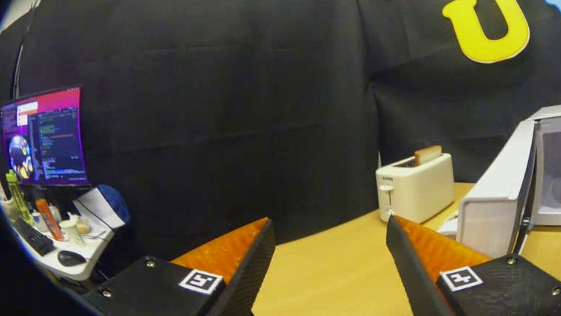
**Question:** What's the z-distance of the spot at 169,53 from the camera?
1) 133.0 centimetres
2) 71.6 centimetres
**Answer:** 2

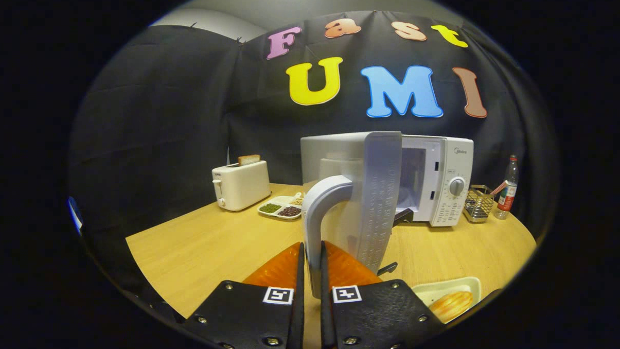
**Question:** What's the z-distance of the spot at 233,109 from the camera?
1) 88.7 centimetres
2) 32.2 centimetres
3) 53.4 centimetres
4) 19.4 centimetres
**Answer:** 1

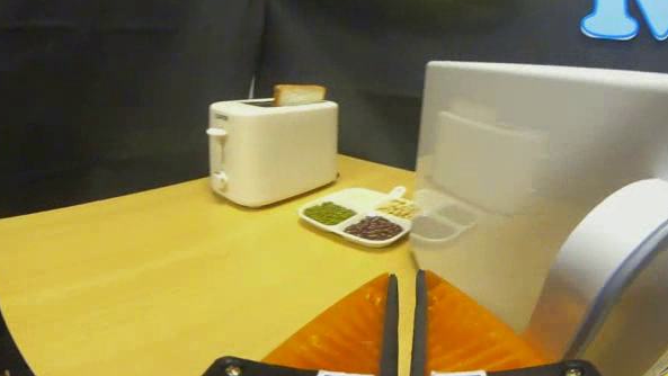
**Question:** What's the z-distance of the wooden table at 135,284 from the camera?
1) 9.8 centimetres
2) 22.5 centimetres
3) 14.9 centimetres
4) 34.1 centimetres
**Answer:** 4

